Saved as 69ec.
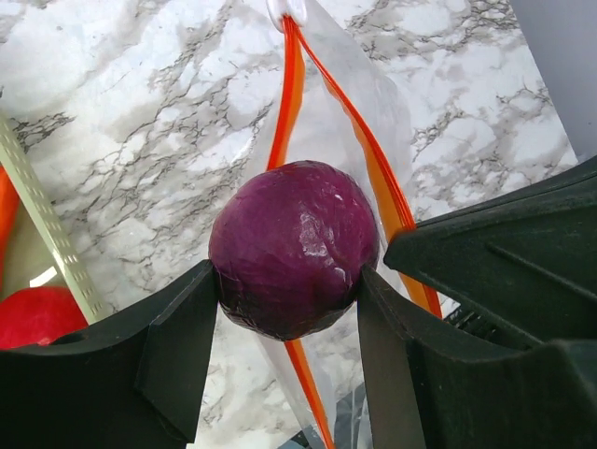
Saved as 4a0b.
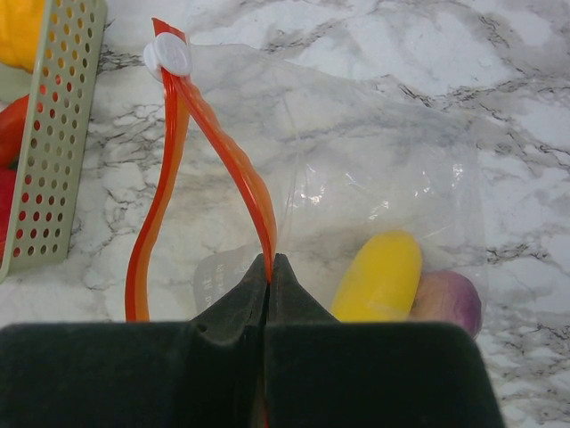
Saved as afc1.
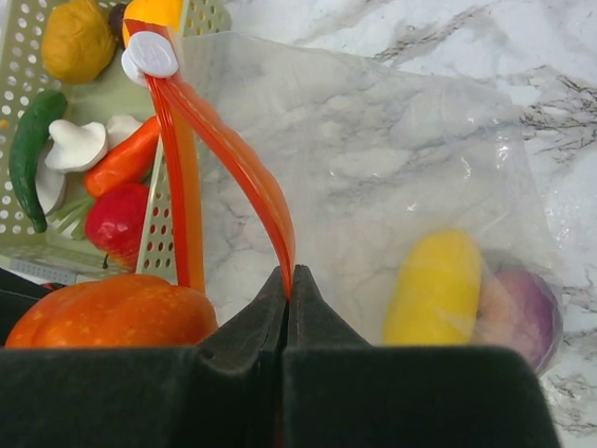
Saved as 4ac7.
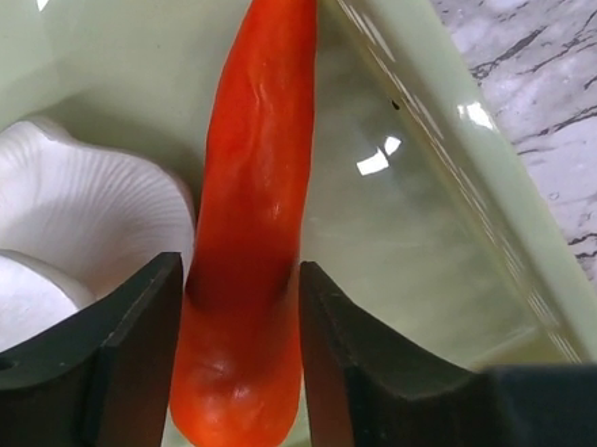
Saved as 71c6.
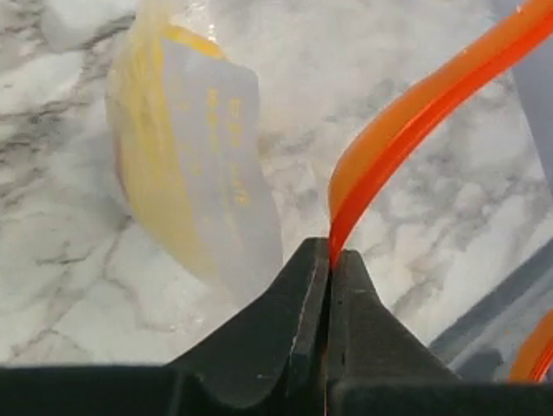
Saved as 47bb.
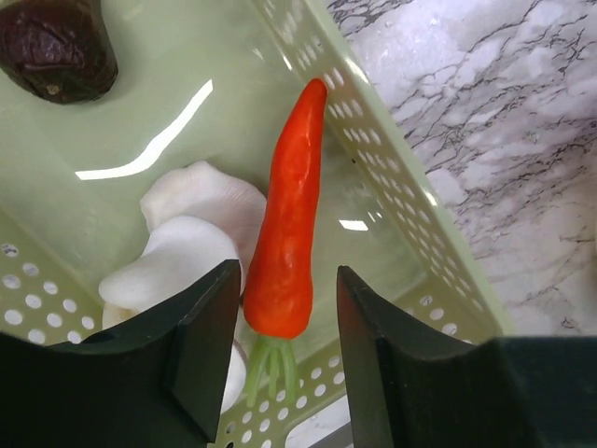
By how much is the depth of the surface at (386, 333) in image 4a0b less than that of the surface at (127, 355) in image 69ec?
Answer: 3.7 cm
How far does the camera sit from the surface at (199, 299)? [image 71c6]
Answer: 42.7 cm
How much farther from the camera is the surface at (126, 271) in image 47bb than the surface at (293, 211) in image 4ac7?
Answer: 4.4 cm
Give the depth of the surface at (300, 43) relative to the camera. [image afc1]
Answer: 39.5 cm
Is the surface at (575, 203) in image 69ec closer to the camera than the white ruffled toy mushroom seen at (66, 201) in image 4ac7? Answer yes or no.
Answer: yes
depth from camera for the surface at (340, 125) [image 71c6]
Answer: 50.2 cm
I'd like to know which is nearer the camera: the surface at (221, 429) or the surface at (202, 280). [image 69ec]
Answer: the surface at (202, 280)
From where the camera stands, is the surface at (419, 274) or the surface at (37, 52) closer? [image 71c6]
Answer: the surface at (37, 52)
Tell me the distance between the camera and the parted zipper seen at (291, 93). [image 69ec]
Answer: 14.1 cm
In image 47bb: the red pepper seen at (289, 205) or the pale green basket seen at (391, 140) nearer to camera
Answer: the pale green basket
